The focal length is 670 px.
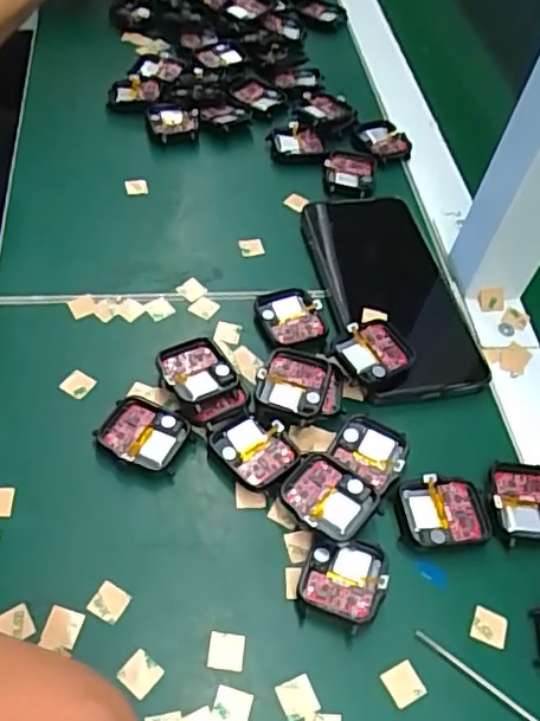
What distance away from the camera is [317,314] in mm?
414

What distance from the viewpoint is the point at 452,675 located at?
30.3 centimetres

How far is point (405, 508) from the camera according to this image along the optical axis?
0.345m

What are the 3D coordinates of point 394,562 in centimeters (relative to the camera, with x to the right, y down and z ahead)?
(6.1, 9.9, 32.9)

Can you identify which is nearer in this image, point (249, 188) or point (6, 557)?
point (6, 557)

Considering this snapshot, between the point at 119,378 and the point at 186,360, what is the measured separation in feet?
0.134

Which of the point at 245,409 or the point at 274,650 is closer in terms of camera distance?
the point at 274,650

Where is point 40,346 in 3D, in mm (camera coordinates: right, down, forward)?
(-136, -8, 392)

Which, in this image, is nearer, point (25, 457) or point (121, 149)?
point (25, 457)

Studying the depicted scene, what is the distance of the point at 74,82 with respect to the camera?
580 millimetres

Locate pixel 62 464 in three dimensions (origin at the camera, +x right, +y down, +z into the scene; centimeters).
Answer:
(-11.0, 5.5, 34.8)

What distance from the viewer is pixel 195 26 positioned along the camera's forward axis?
2.014 ft

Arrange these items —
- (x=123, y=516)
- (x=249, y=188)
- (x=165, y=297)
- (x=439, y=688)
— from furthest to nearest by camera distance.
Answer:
(x=249, y=188)
(x=165, y=297)
(x=123, y=516)
(x=439, y=688)

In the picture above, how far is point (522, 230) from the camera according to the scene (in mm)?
401

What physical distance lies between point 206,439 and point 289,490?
5.5cm

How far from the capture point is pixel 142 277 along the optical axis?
0.427 metres

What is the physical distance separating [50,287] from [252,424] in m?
0.164

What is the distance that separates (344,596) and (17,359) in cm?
22.4

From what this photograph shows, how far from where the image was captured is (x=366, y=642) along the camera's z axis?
0.308 meters

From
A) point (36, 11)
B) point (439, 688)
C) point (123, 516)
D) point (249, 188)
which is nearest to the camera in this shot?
point (439, 688)

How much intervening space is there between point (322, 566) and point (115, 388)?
0.495 ft

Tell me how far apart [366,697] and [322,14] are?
1.951 feet

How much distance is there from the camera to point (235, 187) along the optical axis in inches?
19.51
